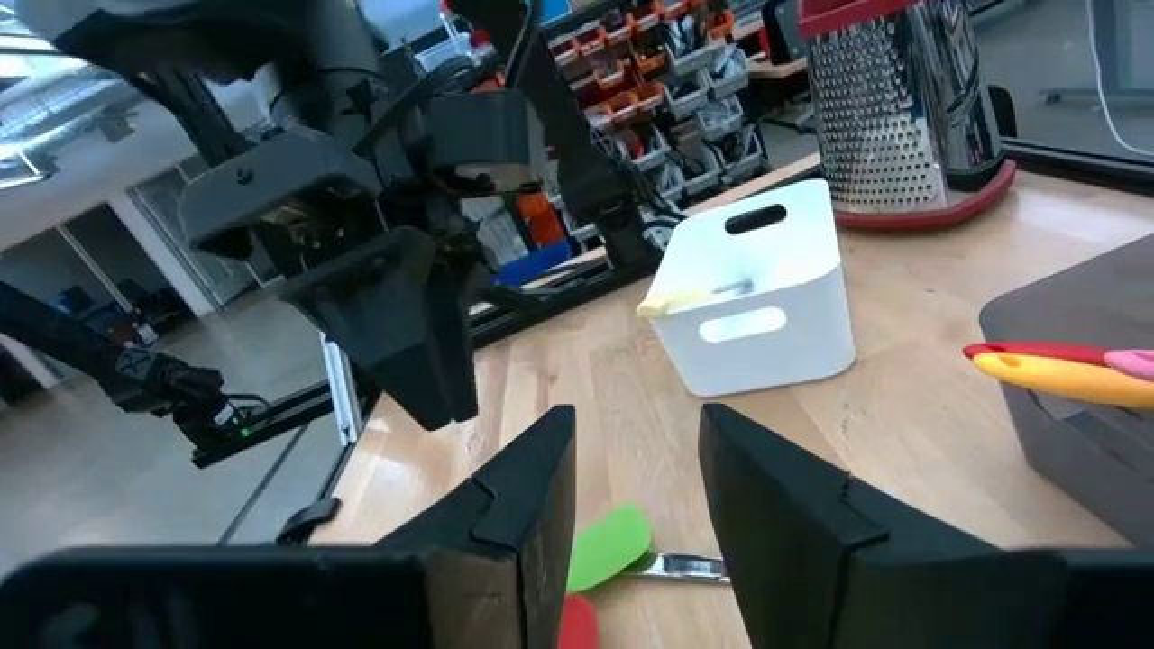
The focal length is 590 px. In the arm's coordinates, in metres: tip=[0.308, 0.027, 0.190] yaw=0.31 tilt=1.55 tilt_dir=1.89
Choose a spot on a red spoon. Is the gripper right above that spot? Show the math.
Red spoon: pixel (1088, 354)
Spot straight below the gripper: below the picture
Gap right in the picture ~ 0.148 m
Gap up in the picture ~ 0.101 m
Picture right, in the arm's axes = (cos(yaw), sin(yaw)) = (cos(0.31), sin(0.31)) = (0.952, 0.305)
Picture up, in the arm's axes = (-sin(yaw), cos(yaw)) = (-0.305, 0.952)
Move = gap right * picture right + gap up * picture up = 0.148 * (0.952, 0.305) + 0.101 * (-0.305, 0.952) = (0.110, 0.141) m
New position = tip + move = (0.308, 0.027) + (0.110, 0.141) = (0.418, 0.168) m
Distance to move = sqrt(0.110**2 + 0.141**2) = 0.179 m
Lined up (within 0.02 m)? 0.179 >= 0.02, so no
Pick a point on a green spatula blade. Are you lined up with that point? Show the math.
Green spatula blade: pixel (615, 539)
Spot straight below the gripper: below the picture
Gap right in the picture ~ -0.072 m
Gap up in the picture ~ 0.182 m
Picture right, in the arm's axes = (cos(yaw), sin(yaw)) = (cos(0.31), sin(0.31)) = (0.952, 0.305)
Picture up, in the arm's axes = (-sin(yaw), cos(yaw)) = (-0.305, 0.952)
Move = gap right * picture right + gap up * picture up = -0.072 * (0.952, 0.305) + 0.182 * (-0.305, 0.952) = (-0.124, 0.151) m
New position = tip + move = (0.308, 0.027) + (-0.124, 0.151) = (0.184, 0.178) m
Distance to move = sqrt((-0.124)**2 + 0.151**2) = 0.195 m
Lined up (within 0.02 m)? 0.195 >= 0.02, so no
